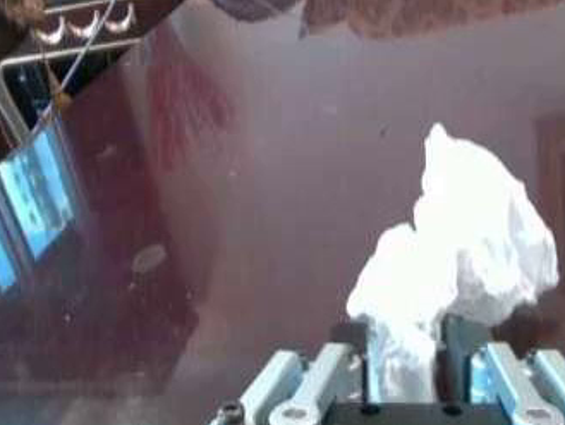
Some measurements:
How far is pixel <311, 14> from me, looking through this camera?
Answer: 0.619 metres.
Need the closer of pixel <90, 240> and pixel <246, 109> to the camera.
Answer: Pixel <90, 240>.
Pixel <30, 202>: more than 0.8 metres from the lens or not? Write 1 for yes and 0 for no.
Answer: 0
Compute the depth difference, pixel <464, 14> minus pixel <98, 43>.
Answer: -0.980 metres.
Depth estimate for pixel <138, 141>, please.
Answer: 0.473 metres.
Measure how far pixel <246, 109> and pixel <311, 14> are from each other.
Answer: 0.197 metres.
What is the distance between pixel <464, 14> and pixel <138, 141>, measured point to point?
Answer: 0.303 metres.
